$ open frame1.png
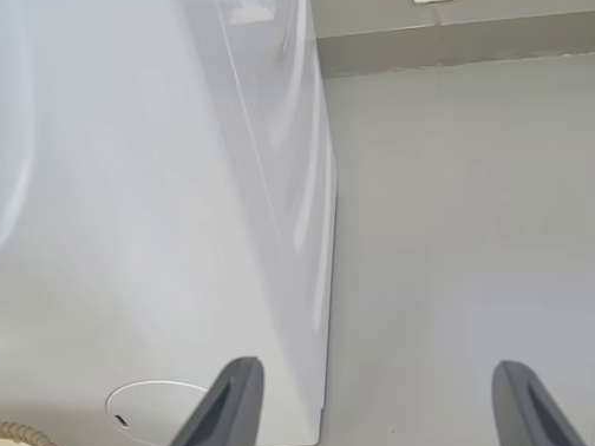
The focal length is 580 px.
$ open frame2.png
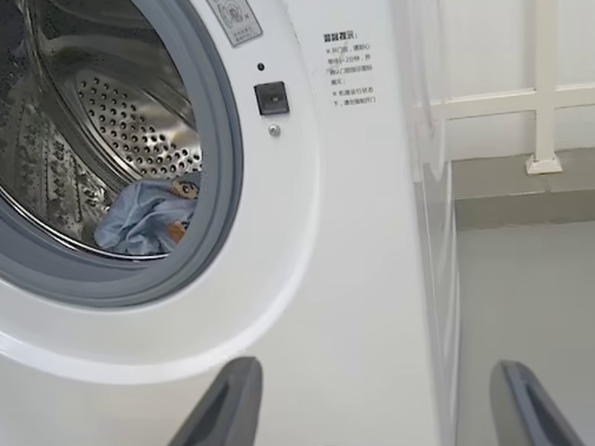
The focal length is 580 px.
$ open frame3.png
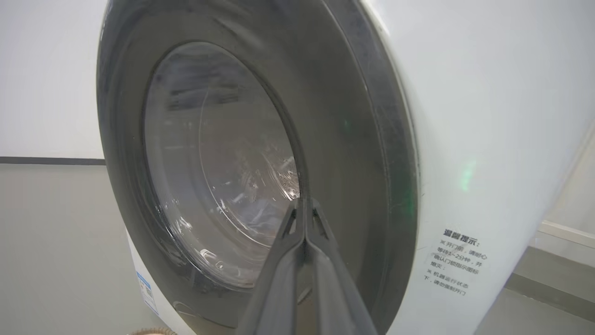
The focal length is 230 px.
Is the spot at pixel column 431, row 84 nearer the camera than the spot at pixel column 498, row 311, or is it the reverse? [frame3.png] the spot at pixel column 431, row 84
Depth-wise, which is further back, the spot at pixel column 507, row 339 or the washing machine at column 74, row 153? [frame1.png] the spot at pixel column 507, row 339
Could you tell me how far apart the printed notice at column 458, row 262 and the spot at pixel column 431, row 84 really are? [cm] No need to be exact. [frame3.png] 11 centimetres
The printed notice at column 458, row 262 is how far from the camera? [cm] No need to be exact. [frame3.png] 14 centimetres
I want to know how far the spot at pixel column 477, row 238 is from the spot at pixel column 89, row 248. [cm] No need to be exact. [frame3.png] 101 centimetres
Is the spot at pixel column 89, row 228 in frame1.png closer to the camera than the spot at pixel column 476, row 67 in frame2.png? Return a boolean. true
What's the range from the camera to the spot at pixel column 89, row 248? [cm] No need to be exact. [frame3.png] 72 centimetres
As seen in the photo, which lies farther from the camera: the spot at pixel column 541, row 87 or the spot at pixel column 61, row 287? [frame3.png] the spot at pixel column 61, row 287
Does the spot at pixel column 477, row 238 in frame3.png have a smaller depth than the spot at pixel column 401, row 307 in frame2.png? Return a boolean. true
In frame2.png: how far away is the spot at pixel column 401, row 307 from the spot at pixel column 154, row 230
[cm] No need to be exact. 29 centimetres
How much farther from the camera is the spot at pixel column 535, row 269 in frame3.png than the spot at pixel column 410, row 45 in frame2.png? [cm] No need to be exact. 40 centimetres
